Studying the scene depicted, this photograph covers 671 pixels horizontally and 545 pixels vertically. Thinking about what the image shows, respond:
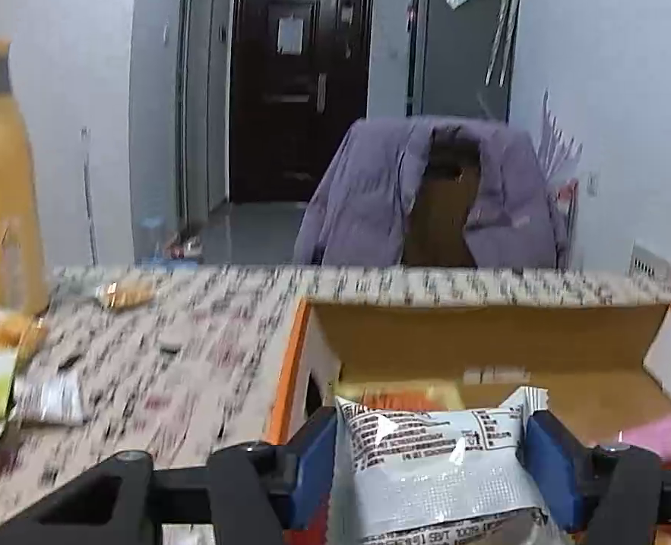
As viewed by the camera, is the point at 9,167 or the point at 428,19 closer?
the point at 9,167

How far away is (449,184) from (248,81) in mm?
3743

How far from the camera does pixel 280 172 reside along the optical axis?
4810 mm

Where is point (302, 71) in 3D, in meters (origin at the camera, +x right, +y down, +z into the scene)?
(-0.315, -1.679, 4.589)

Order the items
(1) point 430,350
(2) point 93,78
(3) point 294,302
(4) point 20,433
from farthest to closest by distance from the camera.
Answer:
(2) point 93,78 → (3) point 294,302 → (1) point 430,350 → (4) point 20,433

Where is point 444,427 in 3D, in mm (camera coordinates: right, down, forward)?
(27, 40, 140)

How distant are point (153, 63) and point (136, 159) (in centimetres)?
55.7

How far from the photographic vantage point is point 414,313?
457 mm

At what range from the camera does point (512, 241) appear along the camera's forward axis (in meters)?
1.250

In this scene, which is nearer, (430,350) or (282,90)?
(430,350)

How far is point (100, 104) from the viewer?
101.19 inches

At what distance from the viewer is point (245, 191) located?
15.907 feet

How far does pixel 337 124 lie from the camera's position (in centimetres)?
471.1

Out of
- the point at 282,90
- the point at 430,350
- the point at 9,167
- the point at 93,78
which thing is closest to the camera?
the point at 430,350

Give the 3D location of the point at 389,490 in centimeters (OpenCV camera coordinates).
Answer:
(1.2, 5.2, 12.8)

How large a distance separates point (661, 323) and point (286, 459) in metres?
0.458

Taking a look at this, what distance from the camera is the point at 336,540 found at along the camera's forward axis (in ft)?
0.403

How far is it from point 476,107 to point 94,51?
207.0cm

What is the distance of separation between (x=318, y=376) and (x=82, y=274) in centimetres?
49.4

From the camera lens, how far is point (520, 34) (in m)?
2.790

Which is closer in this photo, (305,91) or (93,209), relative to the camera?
(93,209)

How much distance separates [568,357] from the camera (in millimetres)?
464

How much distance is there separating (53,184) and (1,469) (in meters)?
2.708
